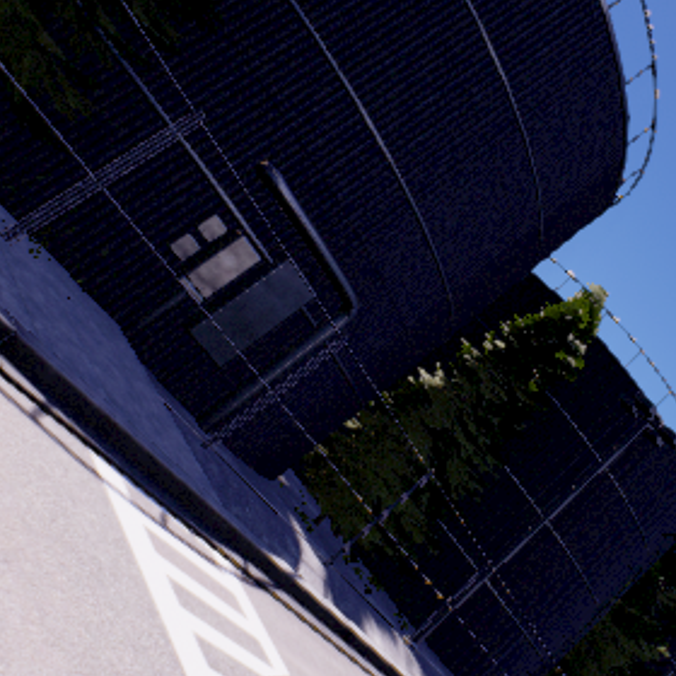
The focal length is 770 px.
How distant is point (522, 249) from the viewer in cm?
1953

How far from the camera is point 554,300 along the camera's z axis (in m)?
30.4

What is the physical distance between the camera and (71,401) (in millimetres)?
8790

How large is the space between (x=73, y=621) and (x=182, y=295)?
964 centimetres

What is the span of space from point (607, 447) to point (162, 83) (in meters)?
22.4

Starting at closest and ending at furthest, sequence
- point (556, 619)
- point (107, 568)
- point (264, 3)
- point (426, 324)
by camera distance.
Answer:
1. point (107, 568)
2. point (264, 3)
3. point (426, 324)
4. point (556, 619)

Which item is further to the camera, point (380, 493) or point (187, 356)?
point (380, 493)

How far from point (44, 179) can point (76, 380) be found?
248 inches

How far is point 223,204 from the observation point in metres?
14.7

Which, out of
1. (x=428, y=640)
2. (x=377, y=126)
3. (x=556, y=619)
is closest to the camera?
(x=377, y=126)

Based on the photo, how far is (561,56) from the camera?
1600cm

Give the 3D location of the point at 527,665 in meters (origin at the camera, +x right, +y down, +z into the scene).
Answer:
(7.84, 12.89, 31.46)

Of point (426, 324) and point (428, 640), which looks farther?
point (428, 640)

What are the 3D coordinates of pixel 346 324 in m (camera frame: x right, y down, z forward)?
(0.32, -0.36, 16.51)

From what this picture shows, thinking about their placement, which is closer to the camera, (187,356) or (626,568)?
(187,356)

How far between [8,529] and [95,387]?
393 cm

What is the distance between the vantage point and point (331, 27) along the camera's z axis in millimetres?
14332

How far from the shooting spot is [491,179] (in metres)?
16.8

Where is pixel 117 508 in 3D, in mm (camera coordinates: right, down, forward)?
(-1979, 1549, 8093)

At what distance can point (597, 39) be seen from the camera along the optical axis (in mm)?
16193

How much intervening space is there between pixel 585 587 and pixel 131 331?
23472 millimetres

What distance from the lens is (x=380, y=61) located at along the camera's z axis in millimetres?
14711

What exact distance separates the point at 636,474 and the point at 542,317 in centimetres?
1055
